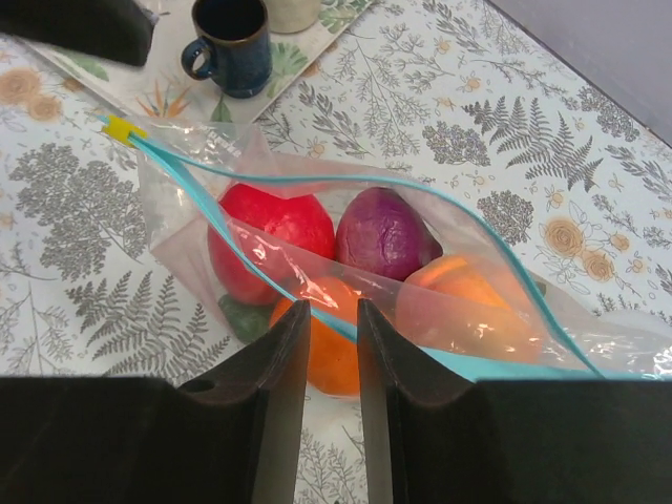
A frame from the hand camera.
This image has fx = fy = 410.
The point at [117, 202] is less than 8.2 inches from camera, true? no
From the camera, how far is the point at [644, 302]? 15.1 inches
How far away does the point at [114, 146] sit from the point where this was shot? 15.5 inches
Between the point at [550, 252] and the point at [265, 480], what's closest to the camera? the point at [265, 480]
